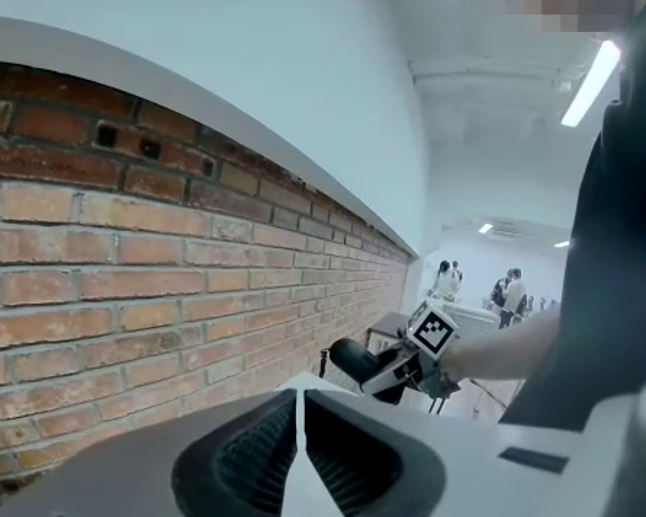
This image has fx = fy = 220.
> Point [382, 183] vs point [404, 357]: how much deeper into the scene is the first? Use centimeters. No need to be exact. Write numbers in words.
fifty-nine centimetres
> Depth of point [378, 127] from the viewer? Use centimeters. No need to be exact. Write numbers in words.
eighty-two centimetres
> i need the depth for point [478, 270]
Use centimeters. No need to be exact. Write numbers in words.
four hundred thirty centimetres
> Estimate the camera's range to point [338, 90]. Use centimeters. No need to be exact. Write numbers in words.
fifty-three centimetres
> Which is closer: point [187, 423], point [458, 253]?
point [187, 423]
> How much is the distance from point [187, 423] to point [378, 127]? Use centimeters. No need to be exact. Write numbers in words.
one hundred centimetres
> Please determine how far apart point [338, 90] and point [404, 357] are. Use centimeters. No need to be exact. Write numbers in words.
sixty-five centimetres
